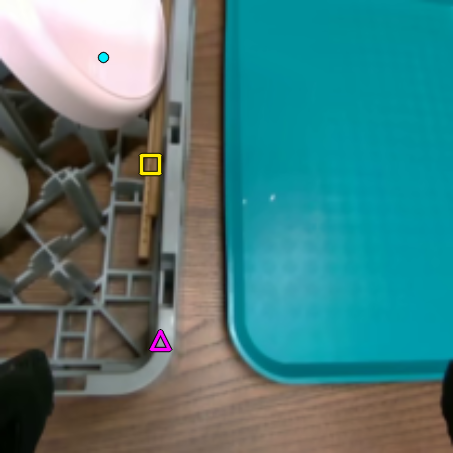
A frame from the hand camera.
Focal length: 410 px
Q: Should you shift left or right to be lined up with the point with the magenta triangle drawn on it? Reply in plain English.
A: Left, as far as I can tell.
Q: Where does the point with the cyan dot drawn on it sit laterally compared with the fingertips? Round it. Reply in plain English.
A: Close to 9 cm to the left.
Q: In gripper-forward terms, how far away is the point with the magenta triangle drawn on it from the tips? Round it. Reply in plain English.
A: About 9 cm, forward only.
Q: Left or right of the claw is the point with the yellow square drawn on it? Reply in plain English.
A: Left, judging by the image.
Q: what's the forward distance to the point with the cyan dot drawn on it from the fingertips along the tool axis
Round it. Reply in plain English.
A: Close to 20 cm.
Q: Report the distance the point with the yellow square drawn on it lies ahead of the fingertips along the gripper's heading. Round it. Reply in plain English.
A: 23 cm ahead.
